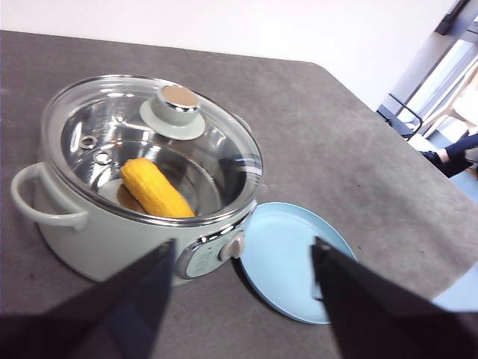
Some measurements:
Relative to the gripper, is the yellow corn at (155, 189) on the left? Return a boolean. true
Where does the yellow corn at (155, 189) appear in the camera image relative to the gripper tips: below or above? above
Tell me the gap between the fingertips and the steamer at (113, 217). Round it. 8 inches
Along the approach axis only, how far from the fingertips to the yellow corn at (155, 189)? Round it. 10 inches
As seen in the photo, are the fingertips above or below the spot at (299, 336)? above
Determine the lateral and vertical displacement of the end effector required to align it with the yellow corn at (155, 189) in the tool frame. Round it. left: 4 inches and down: 3 inches
